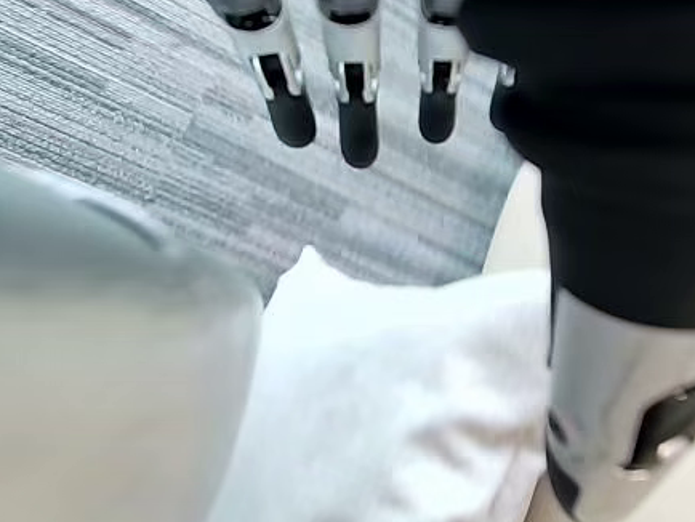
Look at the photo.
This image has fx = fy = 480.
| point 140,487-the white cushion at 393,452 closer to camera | point 140,487 |
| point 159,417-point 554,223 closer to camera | point 554,223 |
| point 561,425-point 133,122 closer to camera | point 561,425 |
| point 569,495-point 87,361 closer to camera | point 569,495 |
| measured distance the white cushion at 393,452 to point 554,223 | 22.8 centimeters |
